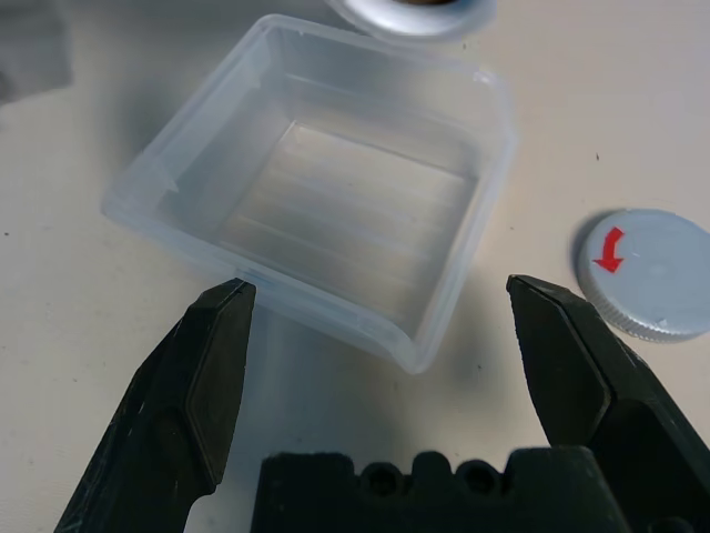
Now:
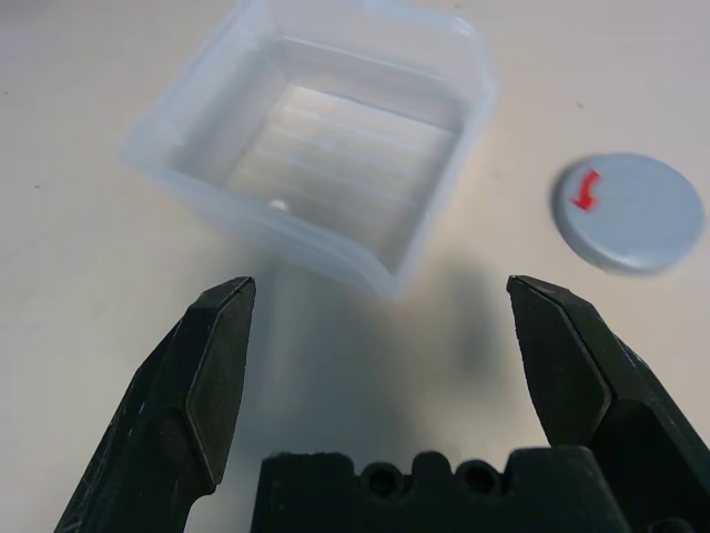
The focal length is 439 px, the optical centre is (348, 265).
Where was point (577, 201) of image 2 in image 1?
[601, 261]
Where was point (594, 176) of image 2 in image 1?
[619, 234]
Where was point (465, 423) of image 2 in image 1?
hidden
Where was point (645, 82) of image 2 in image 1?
[659, 133]
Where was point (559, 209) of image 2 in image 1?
[581, 267]
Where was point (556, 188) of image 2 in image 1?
[577, 244]
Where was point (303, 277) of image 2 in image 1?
[309, 339]
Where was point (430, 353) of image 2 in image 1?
[453, 429]
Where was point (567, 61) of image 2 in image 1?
[579, 108]
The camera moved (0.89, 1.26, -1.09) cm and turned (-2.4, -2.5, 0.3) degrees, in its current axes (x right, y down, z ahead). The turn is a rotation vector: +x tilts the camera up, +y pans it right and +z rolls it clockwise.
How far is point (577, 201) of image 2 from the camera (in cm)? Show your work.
Match in image 1: (601, 261)
Lens distortion: small
Corrected for the turn = (601, 261) rotated by (2.4, 2.5, -0.3) degrees = (627, 241)
Parallax in x = 627 - 577 = 50 px
Pixels from centre = 627 - 348 = 279 px
Depth = (focal length * move right - pixels from centre * move ahead) / parallax = (439 * 0.89 - 279 * (-1.09)) / 50 = (390.71 - (-304.11)) / 50 = 694.82 / 50 = 13.9 cm
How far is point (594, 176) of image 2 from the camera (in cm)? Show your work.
Match in image 1: (619, 234)
Lens distortion: small
Corrected for the turn = (619, 234) rotated by (2.4, 2.5, -0.3) degrees = (647, 213)
Parallax in x = 647 - 594 = 53 px
Pixels from centre = 647 - 348 = 299 px
Depth = (focal length * move right - pixels from centre * move ahead) / parallax = (439 * 0.89 - 299 * (-1.09)) / 53 = (390.71 - (-325.91)) / 53 = 716.62 / 53 = 13.5 cm
